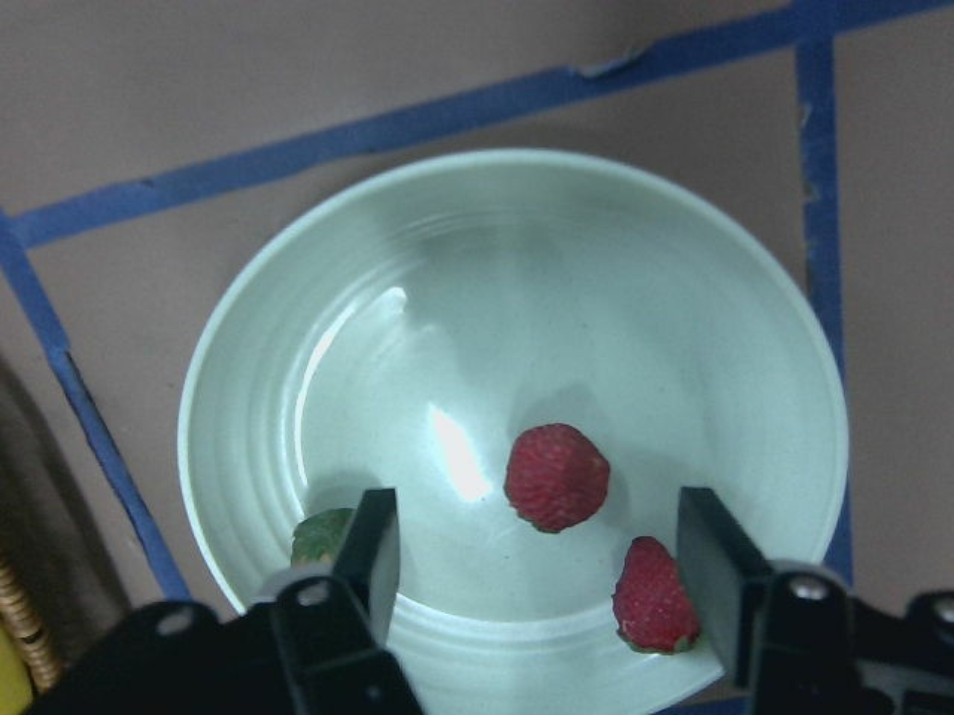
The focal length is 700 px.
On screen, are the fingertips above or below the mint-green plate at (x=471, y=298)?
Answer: In the photo, the fingertips are below the mint-green plate at (x=471, y=298).
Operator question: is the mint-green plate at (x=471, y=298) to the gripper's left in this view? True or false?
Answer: True
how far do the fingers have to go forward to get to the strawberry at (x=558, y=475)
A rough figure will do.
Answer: Approximately 5 cm.
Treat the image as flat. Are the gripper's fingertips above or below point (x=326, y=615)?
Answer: In the image, the gripper's fingertips are above point (x=326, y=615).
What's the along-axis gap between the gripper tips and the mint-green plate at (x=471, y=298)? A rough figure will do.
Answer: 6 cm along the approach axis.
